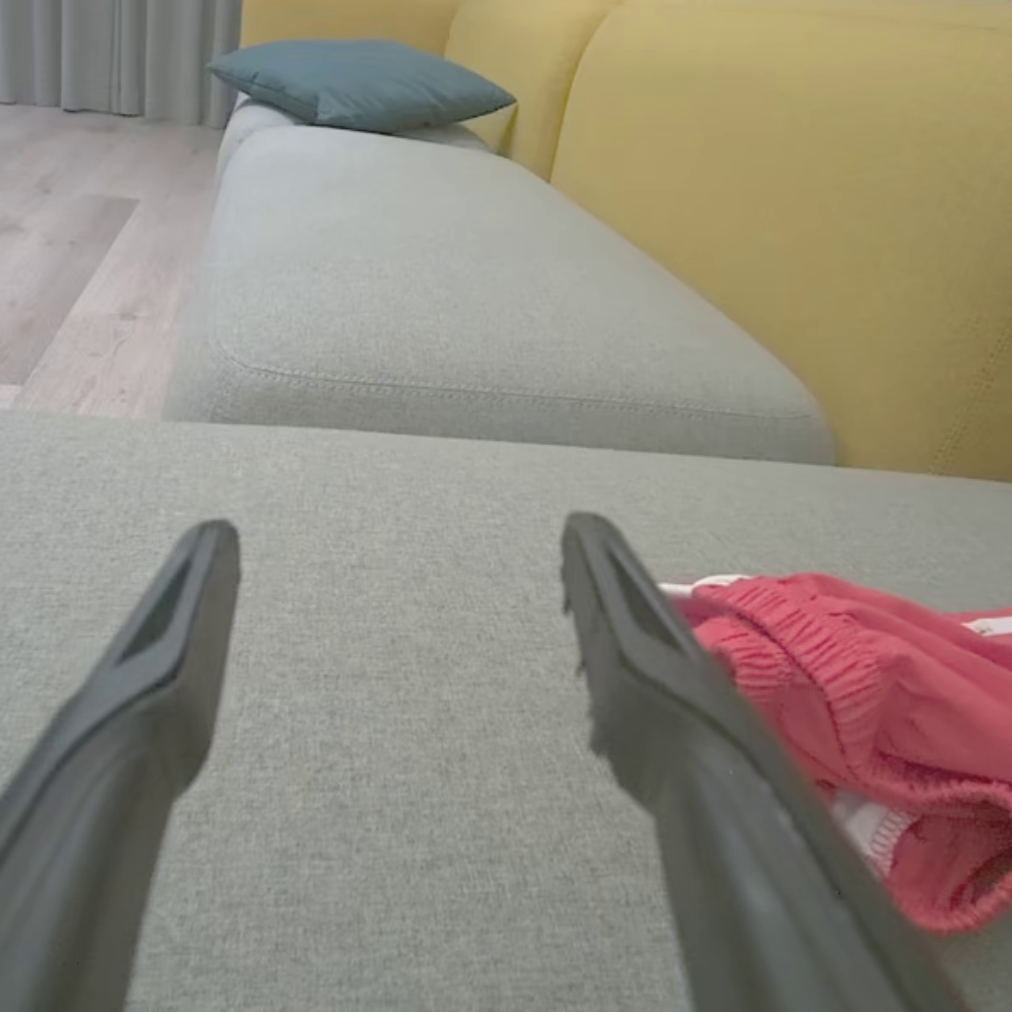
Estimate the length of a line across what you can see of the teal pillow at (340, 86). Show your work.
Real span ≈ 54.7 cm
Opposite edges: (232, 86), (496, 86)
Span in pixels = 496 − 232 = 264 px
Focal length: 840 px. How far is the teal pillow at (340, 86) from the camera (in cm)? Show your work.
Distance = focal length × real span / span in pixels = 840 × 54.7 / 264 = 174.0 cm
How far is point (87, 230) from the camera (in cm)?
196.0
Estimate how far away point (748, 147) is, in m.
0.949
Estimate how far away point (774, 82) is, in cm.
91.5
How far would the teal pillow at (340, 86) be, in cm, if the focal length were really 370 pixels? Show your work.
Distance = focal length × real span / span in pixels = 370 × 54.7 / 264 = 76.7 cm
